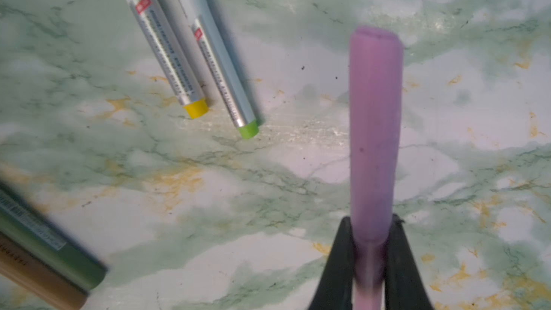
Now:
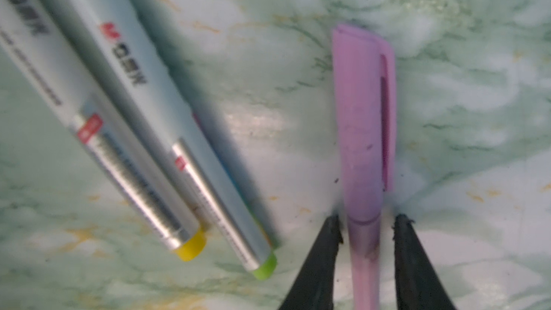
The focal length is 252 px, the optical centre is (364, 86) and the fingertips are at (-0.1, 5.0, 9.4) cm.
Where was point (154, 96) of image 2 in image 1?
out of view
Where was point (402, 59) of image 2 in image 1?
out of view
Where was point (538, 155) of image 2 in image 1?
[441, 55]
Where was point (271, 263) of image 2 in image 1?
[253, 129]
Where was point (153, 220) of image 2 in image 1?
[175, 78]
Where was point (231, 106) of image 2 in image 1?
[233, 5]
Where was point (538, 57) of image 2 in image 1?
out of view
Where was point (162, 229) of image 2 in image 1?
[180, 87]
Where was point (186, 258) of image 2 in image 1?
[193, 115]
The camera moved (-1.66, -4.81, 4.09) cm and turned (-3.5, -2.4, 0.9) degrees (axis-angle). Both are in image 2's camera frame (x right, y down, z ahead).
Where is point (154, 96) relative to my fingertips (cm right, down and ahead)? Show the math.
Match in image 1: out of view, so can't triangulate
Depth: about 6.6 cm
Right of the camera = (x - centre x) * depth / focal length = (154 - 364) * 6.6 / 252 = -5.5 cm
Down from the camera = (y - centre y) * depth / focal length = (96 - 86) * 6.6 / 252 = 0.3 cm
From the fingertips = (right, down, depth) - fingertips = (-5.5, 0.3, 6.6) - (-0.1, 5.0, 9.4) = (-5.4, -4.7, -2.8) cm
If I closed now, would that point be between the fingertips? no
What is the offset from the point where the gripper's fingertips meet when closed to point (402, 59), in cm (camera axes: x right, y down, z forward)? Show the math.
Match in image 1: out of view, so can't triangulate
Depth: about 7.6 cm
Right of the camera = (x - centre x) * depth / focal length = (402 - 364) * 7.6 / 252 = 1.1 cm
Down from the camera = (y - centre y) * depth / focal length = (59 - 86) * 7.6 / 252 = -0.8 cm
From the fingertips = (right, down, depth) - fingertips = (1.1, -0.8, 7.6) - (-0.1, 5.0, 9.4) = (1.2, -5.8, -1.8) cm
If I closed now, would that point be between the fingertips? no
